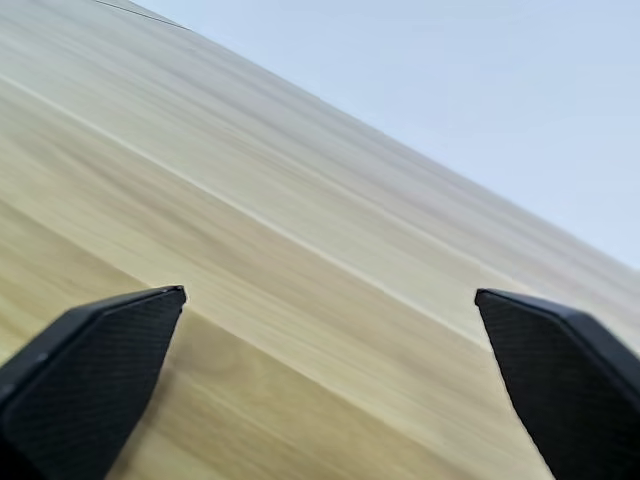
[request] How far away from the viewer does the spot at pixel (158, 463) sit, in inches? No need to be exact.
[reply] ~3 inches
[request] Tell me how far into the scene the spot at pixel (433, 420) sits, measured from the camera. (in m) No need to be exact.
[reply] ~0.12 meters
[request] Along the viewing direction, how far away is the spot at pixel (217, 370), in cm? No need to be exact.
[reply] ~11 centimeters
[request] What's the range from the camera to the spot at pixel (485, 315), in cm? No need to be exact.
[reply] ~9 centimeters
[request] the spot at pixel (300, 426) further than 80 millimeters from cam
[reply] yes
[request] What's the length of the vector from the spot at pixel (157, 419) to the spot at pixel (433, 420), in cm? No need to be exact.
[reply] ~10 centimeters
